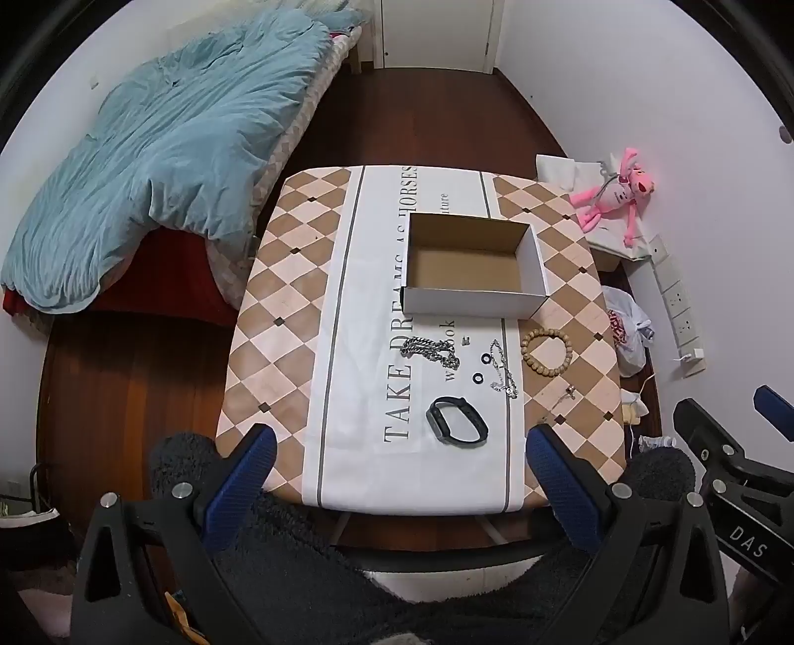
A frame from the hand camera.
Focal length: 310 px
Question: Could you estimate the x, y, z coordinates of the black watch relative to the camera? I'd like them in meters, and the axes are x forward, y right, z down.
Answer: (0.349, 0.045, 0.097)

